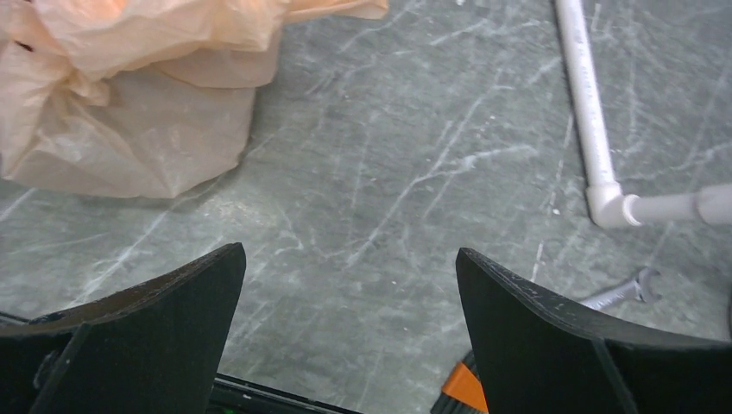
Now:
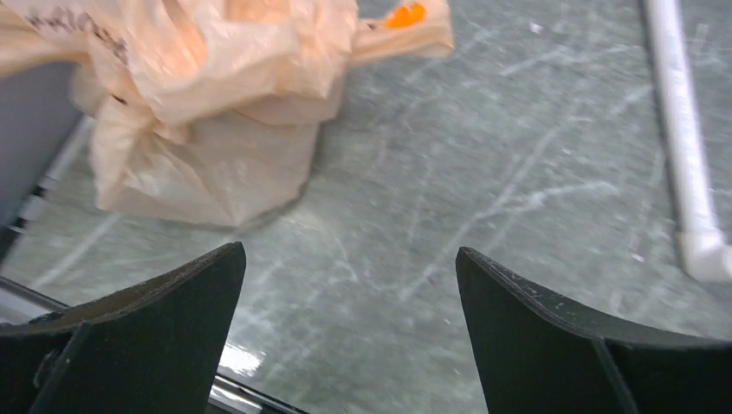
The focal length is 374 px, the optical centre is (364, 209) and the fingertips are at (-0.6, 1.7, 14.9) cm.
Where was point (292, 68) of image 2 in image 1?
[229, 14]
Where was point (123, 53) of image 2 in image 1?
out of view
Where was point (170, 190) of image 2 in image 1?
[94, 155]
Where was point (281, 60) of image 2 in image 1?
[218, 3]
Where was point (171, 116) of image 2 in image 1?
[94, 63]
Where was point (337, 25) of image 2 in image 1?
out of view
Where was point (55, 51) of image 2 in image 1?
out of view
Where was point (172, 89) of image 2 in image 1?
[94, 28]
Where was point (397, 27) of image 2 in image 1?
out of view
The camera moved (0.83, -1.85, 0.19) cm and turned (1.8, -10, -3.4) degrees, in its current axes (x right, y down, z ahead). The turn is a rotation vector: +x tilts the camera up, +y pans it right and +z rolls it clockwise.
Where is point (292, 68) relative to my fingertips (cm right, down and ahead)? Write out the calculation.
In image 1: (229, 14)
Lens distortion: small
With the camera's turn undone = (229, 14) rotated by (-1.8, 10, 3.4) degrees = (311, 31)
Shift in y = 31 - 68 = -37 px
Pixels from centre = 31 - 209 = -178 px
Depth = (focal length * move down - pixels from centre * move ahead) / shift = (374 * (-1.85) - (-178) * 0.19) / (-37) = (-691.9 - (-33.82)) / (-37) = -658.08 / (-37) = 17.8 cm
Right of the camera = (x - centre x) * depth / focal length = (292 - 364) * 17.8 / 374 = -3.4 cm
Down from the camera = (y - centre y) * depth / focal length = (68 - 209) * 17.8 / 374 = -6.7 cm
Offset = (right, down, depth) - fingertips = (-3.4, -6.7, 17.8) - (-0.6, 1.7, 14.9) = (-2.8, -8.4, 2.9) cm
If I closed now, would that point be between the fingertips? no
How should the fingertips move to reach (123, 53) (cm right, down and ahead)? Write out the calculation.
In image 1: out of view, so can't triangulate
Estimated depth: about 17.2 cm
Right of the camera: about -11.3 cm
Down from the camera: about -7.3 cm
Offset = (right, down, depth) - fingertips = (-11.3, -7.3, 17.2) - (-0.6, 1.7, 14.9) = (-10.7, -9.0, 2.3) cm
If I closed now, would that point be between the fingertips? no
